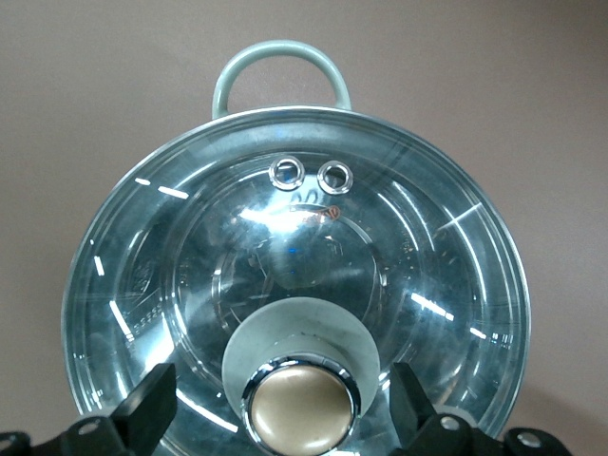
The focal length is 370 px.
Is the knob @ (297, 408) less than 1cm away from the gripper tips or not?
No.
